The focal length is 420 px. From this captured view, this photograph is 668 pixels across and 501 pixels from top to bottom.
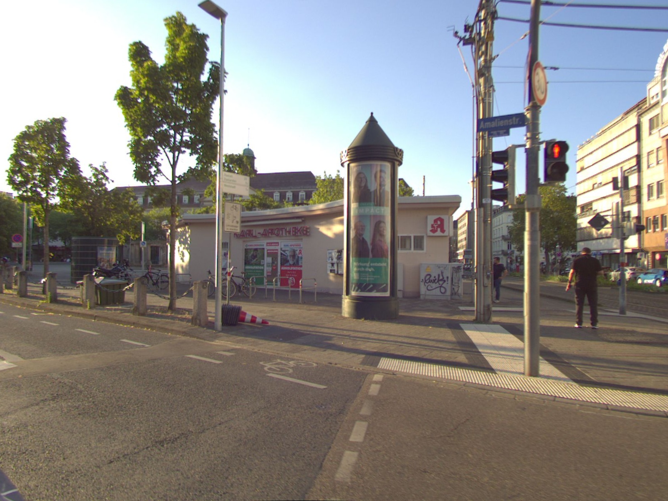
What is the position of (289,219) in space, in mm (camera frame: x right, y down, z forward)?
(-2229, -1491, 20593)

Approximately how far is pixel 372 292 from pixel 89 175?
2522 cm

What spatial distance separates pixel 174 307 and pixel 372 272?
18.6 ft

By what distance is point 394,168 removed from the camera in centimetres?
1101

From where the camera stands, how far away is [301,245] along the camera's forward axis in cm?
2057

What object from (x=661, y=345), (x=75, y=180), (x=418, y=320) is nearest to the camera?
(x=661, y=345)

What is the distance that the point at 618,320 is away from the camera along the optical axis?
10599 mm

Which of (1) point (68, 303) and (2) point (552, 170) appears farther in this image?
(1) point (68, 303)

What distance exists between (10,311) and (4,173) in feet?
21.4

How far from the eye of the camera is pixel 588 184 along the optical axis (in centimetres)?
5993

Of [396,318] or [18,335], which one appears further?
[396,318]

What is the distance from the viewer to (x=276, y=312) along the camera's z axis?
11.5m

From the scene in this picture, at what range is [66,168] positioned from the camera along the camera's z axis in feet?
56.3

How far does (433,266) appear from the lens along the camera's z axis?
54.2ft

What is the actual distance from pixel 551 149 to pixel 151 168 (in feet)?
30.9

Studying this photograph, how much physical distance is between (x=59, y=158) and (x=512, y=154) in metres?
17.5

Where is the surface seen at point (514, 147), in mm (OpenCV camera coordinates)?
(2537, -1413, 6075)

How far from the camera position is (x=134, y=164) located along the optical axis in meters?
11.1

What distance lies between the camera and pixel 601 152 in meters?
56.1

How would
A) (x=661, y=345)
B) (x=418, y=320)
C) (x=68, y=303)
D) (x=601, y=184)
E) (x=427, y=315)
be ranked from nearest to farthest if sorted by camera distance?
(x=661, y=345), (x=418, y=320), (x=427, y=315), (x=68, y=303), (x=601, y=184)

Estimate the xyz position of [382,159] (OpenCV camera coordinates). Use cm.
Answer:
(124, -228, 1083)

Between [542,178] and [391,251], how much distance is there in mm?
5248

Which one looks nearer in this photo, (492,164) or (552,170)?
(552,170)
